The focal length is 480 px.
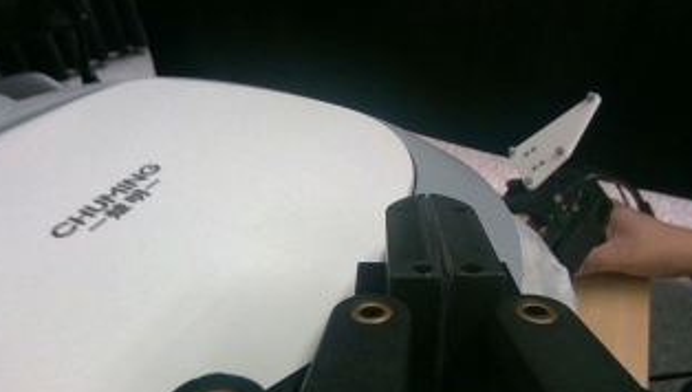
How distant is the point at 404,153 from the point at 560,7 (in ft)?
3.449

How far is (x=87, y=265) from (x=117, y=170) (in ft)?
0.141

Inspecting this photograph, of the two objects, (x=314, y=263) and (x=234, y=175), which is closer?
(x=314, y=263)

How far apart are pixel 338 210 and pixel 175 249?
48 millimetres

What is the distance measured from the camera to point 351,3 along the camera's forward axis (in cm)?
128.0

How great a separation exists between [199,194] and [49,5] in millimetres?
1043

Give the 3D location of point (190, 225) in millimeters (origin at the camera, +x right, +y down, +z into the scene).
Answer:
(-45, 9, 143)

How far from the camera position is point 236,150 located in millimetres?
173

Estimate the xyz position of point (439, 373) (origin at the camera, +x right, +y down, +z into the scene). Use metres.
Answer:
(0.016, 0.031, 0.080)

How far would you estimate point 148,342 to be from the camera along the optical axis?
0.370ft

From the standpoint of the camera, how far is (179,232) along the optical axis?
0.141 meters

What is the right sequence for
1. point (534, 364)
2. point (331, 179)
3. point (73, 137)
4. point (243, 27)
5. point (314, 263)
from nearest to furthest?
point (534, 364)
point (314, 263)
point (331, 179)
point (73, 137)
point (243, 27)

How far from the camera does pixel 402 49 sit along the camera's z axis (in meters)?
1.269

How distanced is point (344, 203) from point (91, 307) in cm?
7.3

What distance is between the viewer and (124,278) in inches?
5.03

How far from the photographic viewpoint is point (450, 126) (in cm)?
129.6

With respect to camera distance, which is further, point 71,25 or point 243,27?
point 243,27

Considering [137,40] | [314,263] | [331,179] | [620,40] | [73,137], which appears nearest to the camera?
[314,263]

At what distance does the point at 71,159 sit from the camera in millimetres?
169

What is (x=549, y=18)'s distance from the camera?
105.6 cm

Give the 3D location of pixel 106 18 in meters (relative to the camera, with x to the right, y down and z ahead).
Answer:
(-1.094, -0.813, 2.322)

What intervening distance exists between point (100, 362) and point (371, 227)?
0.248 feet

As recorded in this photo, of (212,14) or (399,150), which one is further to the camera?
(212,14)
